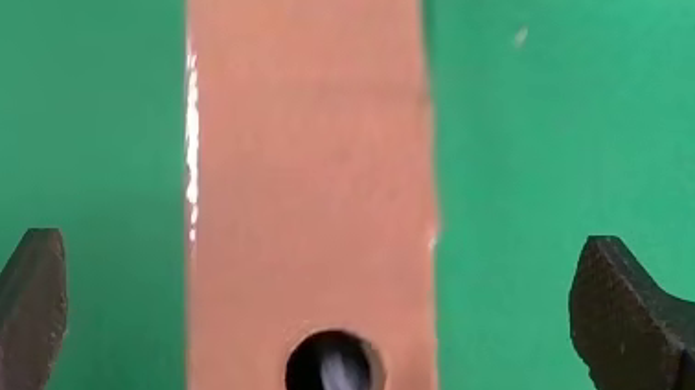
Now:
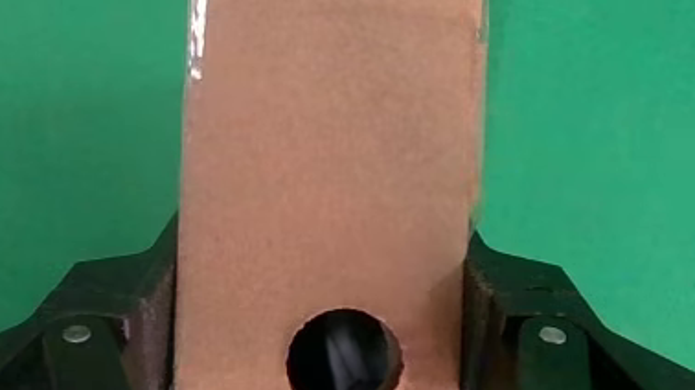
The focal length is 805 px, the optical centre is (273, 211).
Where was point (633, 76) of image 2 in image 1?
[556, 142]
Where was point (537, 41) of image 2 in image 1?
[465, 122]
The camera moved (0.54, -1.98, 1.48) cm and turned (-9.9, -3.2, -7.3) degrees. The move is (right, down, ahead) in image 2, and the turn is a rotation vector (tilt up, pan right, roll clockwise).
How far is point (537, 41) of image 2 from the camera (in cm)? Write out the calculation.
Same point in image 1: (465, 122)
Lens distortion: small
With the camera's turn undone = (465, 122) rotated by (9.9, 3.2, 7.3) degrees = (540, 5)
Disparity in y = 5 - 41 = -36 px
Pixels from centre = 5 - 211 = -206 px
Depth = (focal length * move down - pixels from centre * move ahead) / disparity = (805 * (-1.98) - (-206) * 1.48) / (-36) = (-1593.9 - (-304.88)) / (-36) = -1289.02 / (-36) = 35.8 cm
